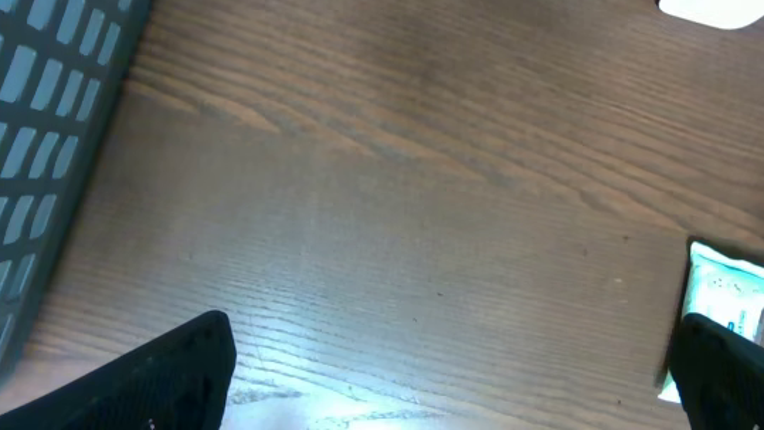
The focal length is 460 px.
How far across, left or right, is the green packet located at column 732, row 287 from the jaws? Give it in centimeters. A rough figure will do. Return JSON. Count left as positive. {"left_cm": -25}
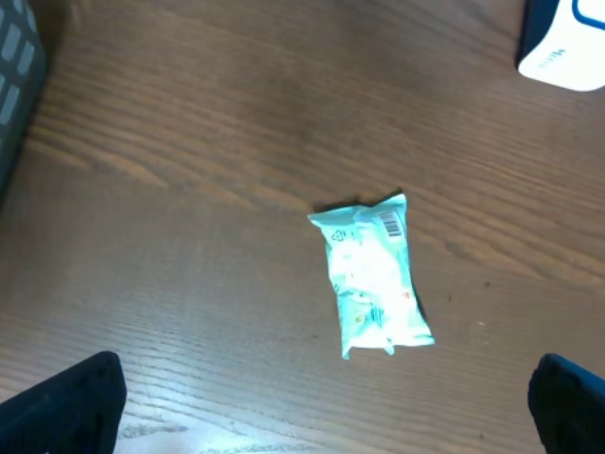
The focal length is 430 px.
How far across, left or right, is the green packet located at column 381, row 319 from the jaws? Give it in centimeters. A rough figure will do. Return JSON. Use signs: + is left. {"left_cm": -4}
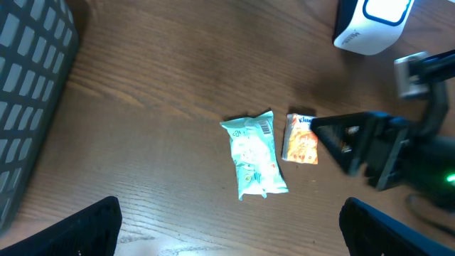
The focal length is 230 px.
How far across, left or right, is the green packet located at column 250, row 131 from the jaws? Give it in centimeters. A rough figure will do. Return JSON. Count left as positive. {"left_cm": -3}
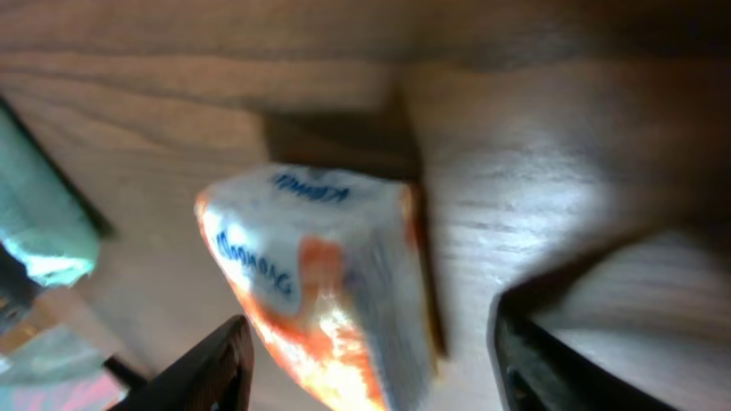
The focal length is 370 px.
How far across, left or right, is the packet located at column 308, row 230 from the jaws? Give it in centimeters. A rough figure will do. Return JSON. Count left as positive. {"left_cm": 1}
